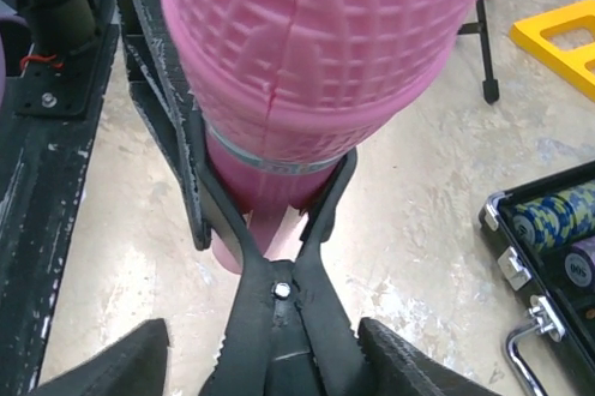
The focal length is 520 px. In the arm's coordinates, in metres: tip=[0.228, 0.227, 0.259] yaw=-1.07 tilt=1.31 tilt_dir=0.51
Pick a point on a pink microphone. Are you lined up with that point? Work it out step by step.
Pink microphone: at (289, 93)
Going straight down, the gripper lands at: (259, 359)
Offset right in the picture ≈ 0.008 m
Offset up in the picture ≈ 0.023 m
Picture right, in the arm's axes = (cos(yaw), sin(yaw)) = (cos(-1.07), sin(-1.07)) = (0.480, -0.877)
Picture up, in the arm's axes = (-sin(yaw), cos(yaw)) = (0.877, 0.480)
Move = offset right * picture right + offset up * picture up = 0.008 * (0.480, -0.877) + 0.023 * (0.877, 0.480) = (0.024, 0.004) m
New position = tip + move = (0.228, 0.227) + (0.024, 0.004) = (0.252, 0.231) m
Distance to move = sqrt(0.024^2 + 0.004^2) = 0.024 m
Lined up (within 0.02 m)? 0.024 >= 0.02, so no
